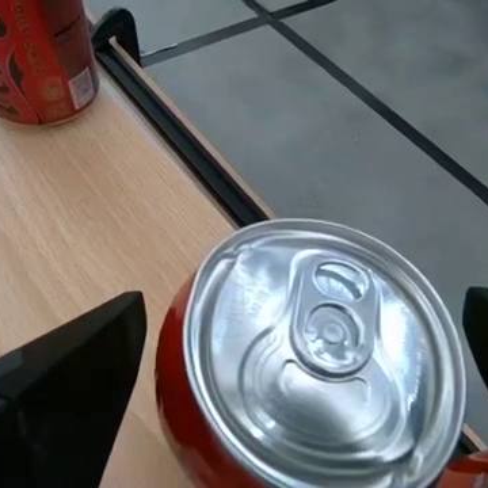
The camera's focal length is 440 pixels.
> Seen from the camera, does reaching the silver-and-red can seen at (311, 373) from its right put the hand between the red can seen at (22, 38) and the silver-and-red can seen at (311, 373)?
no
> If a crop box centered on the silver-and-red can seen at (311, 373) were slid until it was centered on the red can seen at (22, 38), would it slide right or left?
left
> In a top-to-bottom list of what's in the photo, would the silver-and-red can seen at (311, 373) be placed ahead of the red can seen at (22, 38)?
no
> A list sorted from nearest to farthest from the camera puts the red can seen at (22, 38) before the silver-and-red can seen at (311, 373). Is that order correct or wrong?
wrong
> Sorting items by how far they are from the camera, farthest first, does the silver-and-red can seen at (311, 373) come after the red can seen at (22, 38)?
yes
